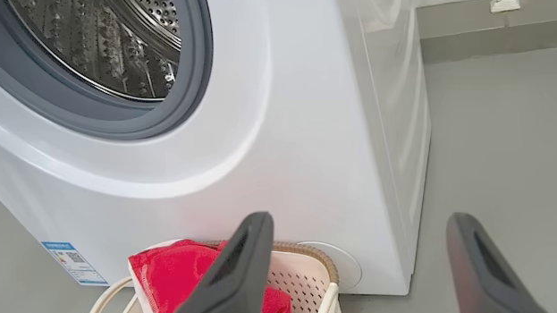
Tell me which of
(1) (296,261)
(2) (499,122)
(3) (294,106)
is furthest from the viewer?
(2) (499,122)

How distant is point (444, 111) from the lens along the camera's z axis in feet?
3.153

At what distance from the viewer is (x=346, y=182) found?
47.6cm

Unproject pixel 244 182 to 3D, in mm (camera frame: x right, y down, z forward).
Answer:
(-40, 31, 526)

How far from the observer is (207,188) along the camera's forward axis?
1.807 feet

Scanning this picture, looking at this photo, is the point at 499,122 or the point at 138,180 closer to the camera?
the point at 138,180

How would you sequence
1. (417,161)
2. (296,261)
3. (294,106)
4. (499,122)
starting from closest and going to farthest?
(294,106) < (296,261) < (417,161) < (499,122)

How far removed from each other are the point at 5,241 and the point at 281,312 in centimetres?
87.9

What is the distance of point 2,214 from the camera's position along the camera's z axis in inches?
49.42

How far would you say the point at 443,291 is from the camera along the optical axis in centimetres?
57.7

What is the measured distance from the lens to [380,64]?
483 millimetres

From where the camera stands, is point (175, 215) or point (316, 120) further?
point (175, 215)

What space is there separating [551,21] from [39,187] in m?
1.121

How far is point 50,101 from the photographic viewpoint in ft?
1.930

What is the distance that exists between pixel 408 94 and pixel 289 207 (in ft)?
0.861

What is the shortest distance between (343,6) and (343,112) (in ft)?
0.313

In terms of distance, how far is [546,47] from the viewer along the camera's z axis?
1043mm

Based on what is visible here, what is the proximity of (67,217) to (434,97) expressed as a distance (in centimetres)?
79.7

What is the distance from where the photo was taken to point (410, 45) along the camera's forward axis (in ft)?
2.307

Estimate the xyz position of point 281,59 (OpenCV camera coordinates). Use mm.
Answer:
(3, -89, 414)

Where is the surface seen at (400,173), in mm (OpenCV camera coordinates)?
(158, 22, 555)

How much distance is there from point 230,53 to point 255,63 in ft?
0.093

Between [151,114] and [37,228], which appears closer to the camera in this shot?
[151,114]
